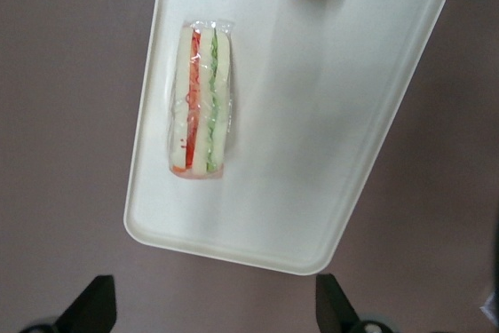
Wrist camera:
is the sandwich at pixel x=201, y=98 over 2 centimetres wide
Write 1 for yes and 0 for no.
1
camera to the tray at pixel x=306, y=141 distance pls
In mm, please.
385 millimetres.
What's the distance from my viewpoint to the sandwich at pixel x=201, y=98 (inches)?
Looks like 11.9 inches.
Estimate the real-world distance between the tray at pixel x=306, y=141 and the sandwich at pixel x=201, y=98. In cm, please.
They're about 14.0 centimetres apart.
